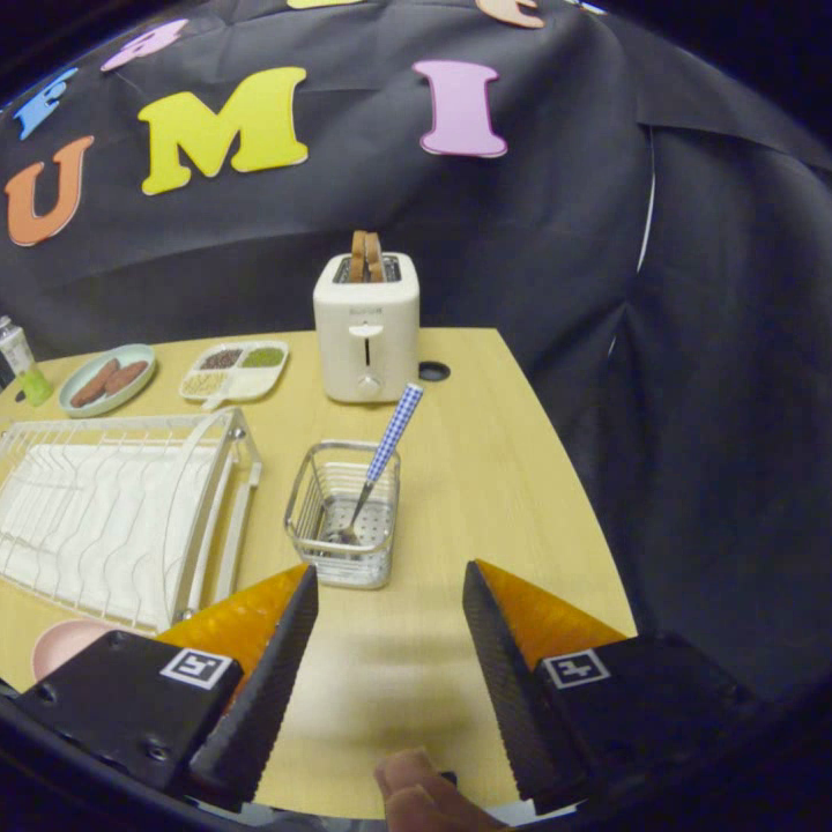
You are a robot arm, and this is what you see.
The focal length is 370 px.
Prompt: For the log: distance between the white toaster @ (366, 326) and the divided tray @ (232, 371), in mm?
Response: Estimated: 263 millimeters.

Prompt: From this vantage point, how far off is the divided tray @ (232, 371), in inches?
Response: Roughly 21.1 inches.

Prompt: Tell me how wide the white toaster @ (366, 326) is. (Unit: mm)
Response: 118 millimeters, roughly.

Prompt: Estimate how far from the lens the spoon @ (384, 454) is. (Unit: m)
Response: It's 0.287 meters away.

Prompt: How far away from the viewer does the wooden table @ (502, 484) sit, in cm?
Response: Roughly 37.1 centimeters from the viewpoint.

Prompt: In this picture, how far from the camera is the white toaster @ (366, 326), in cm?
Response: That's 39.7 centimeters.

